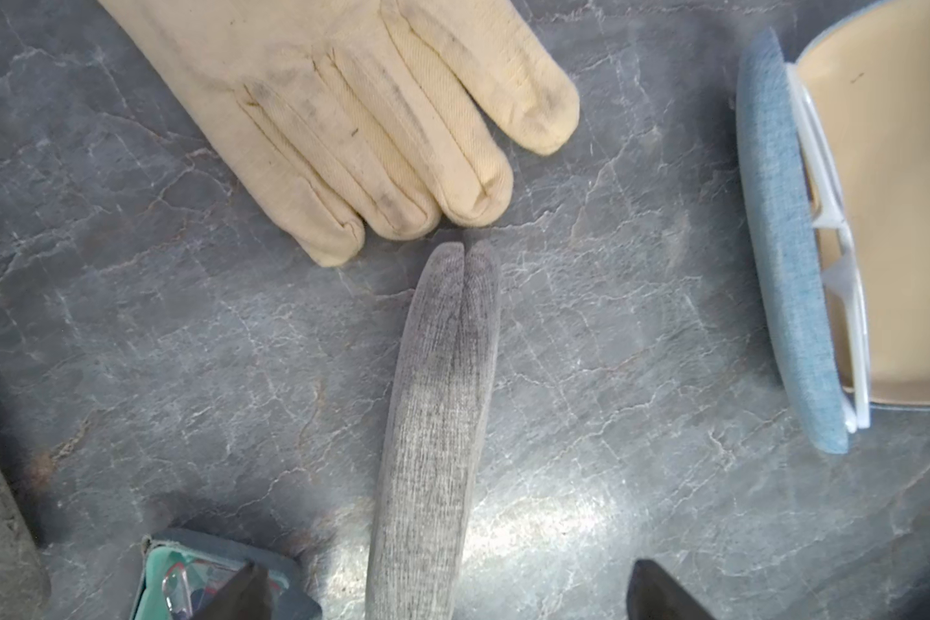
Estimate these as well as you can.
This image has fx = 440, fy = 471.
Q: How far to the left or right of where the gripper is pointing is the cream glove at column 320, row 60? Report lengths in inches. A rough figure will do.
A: Roughly 2 inches to the left.
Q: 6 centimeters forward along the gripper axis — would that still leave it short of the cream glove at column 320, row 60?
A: yes
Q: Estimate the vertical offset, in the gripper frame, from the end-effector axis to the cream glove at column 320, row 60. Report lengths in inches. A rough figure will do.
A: Shift 4 inches up.
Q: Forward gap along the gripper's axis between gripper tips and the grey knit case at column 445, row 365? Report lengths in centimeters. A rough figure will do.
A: Around 6 centimeters to go.
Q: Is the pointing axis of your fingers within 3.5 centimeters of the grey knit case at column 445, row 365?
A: yes
